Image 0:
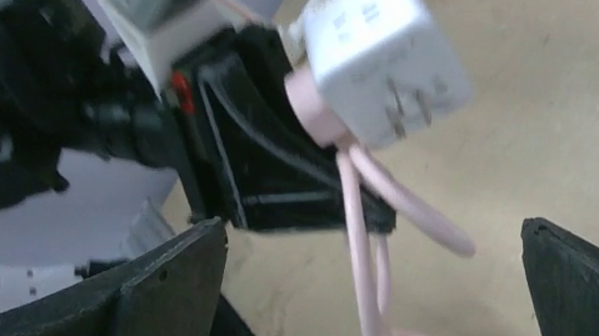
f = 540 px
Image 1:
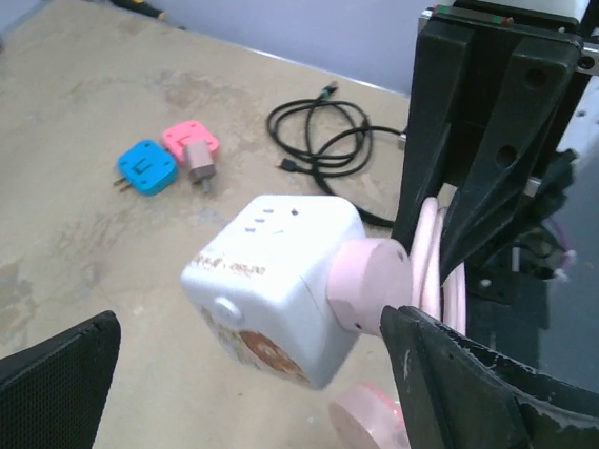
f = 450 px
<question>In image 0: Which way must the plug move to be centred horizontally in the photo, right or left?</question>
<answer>left</answer>
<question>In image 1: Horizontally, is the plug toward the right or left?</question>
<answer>left</answer>
